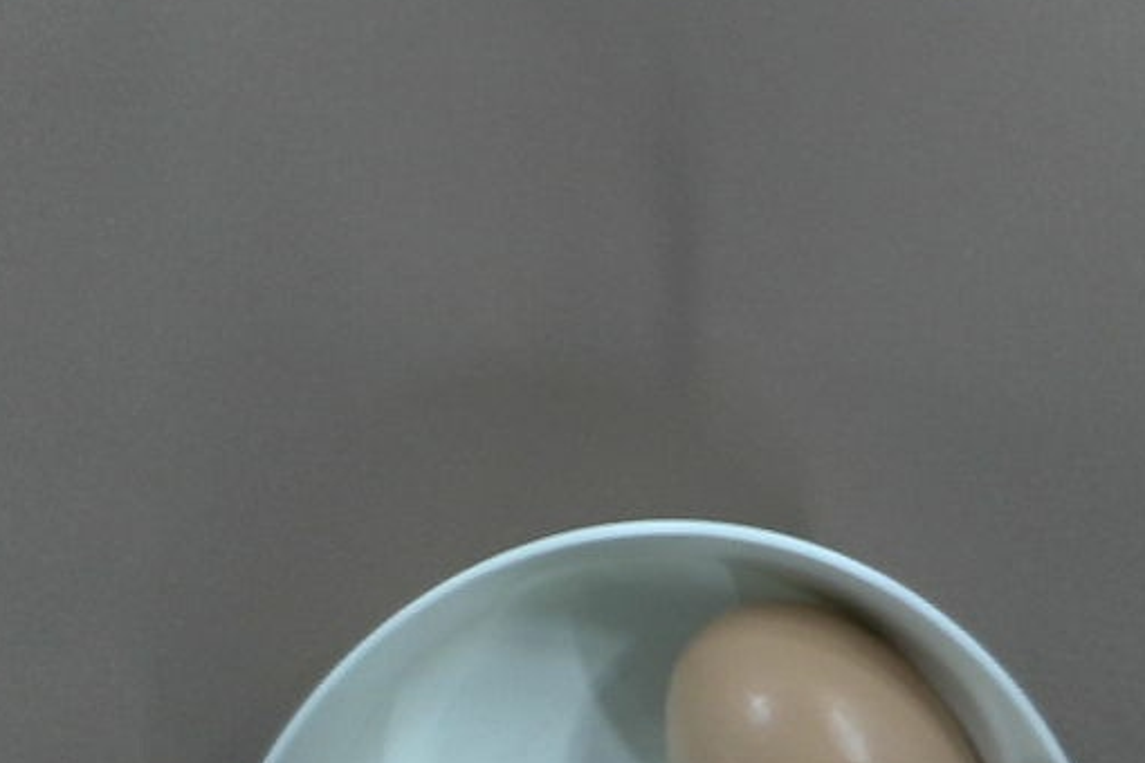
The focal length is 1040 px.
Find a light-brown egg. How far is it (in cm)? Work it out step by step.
Position in the image: (829, 723)
Opposite edges: (667, 716), (950, 716)
Size in the image = 950 − 667 = 283 px
Physical size ≈ 4.2 cm
Depth = focal length × physical size ÷ size in the image = 1040 × 4.2 ÷ 283 = 15.4 cm
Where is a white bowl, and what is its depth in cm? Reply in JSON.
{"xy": [611, 537], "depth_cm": 16.1}
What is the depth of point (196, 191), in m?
0.188
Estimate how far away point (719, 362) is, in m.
0.186
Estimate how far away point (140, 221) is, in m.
0.187
